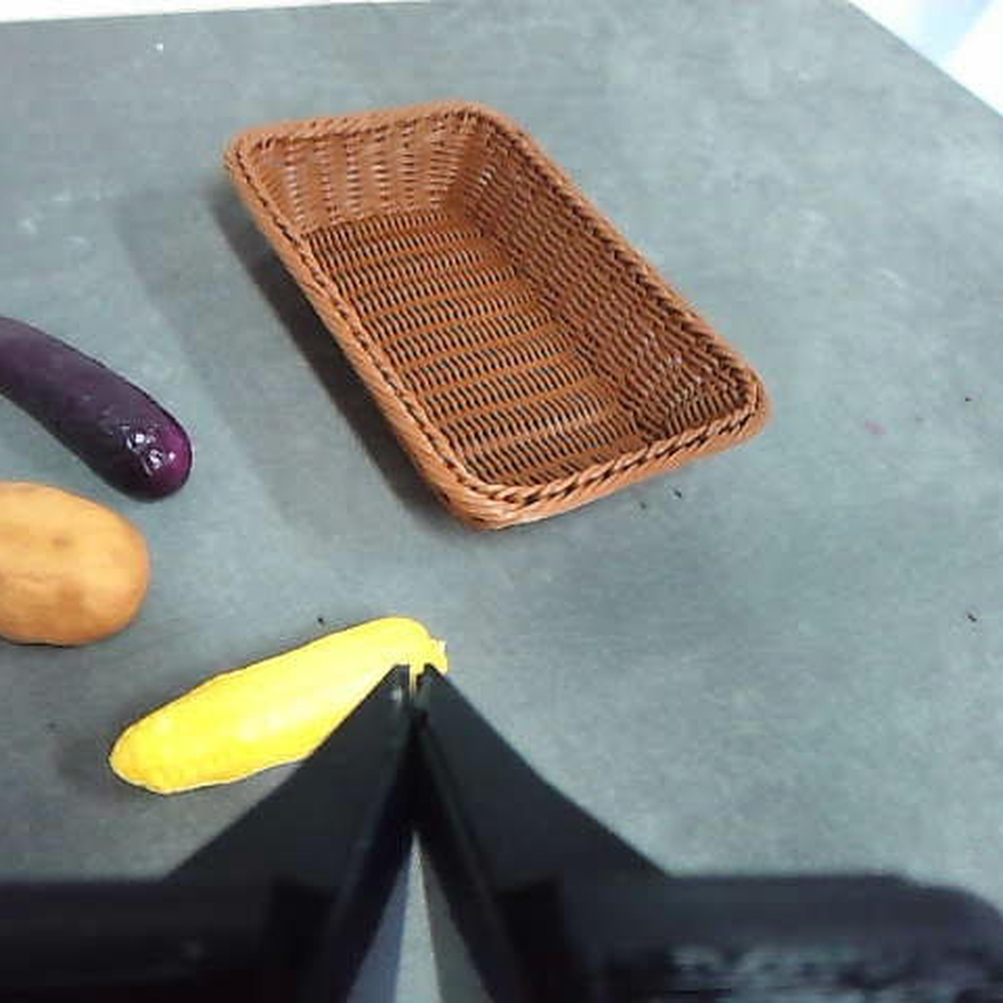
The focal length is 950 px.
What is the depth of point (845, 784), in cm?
43.3
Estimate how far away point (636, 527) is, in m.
0.503
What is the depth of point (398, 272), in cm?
57.9
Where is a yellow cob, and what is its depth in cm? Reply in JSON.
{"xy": [268, 709], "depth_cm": 35.9}
